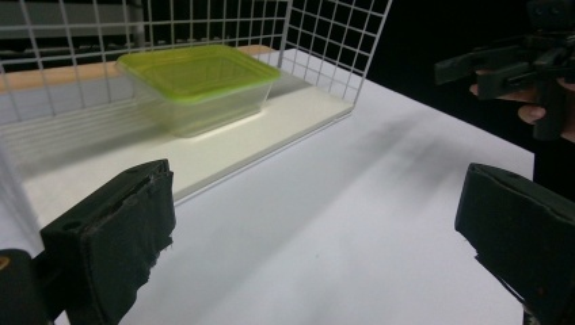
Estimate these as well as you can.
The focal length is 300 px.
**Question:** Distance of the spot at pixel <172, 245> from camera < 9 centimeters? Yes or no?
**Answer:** No

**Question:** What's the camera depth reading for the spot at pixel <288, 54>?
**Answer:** 60.3 centimeters

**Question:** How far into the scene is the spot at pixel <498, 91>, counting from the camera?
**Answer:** 28.1 centimeters

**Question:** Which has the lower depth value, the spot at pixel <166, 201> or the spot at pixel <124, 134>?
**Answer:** The spot at pixel <166, 201>

